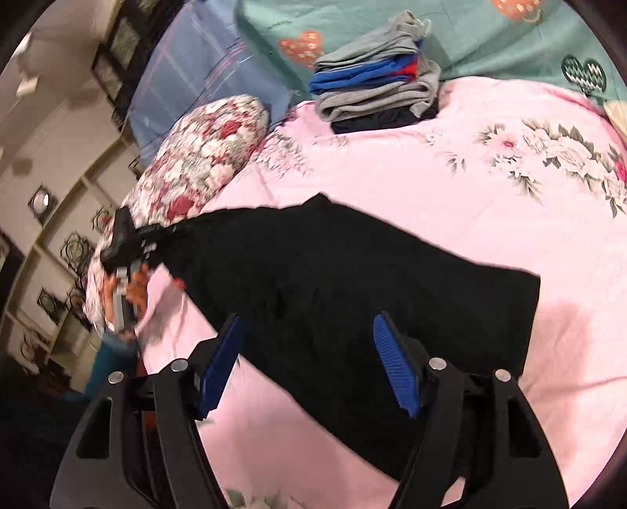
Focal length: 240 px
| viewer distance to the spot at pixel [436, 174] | 28.7 cm |
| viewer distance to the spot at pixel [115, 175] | 181.7 cm |
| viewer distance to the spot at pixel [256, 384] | 21.7 cm |
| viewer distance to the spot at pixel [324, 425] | 16.7 cm |
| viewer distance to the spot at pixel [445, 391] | 5.7 cm |
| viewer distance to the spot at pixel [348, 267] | 24.6 cm |
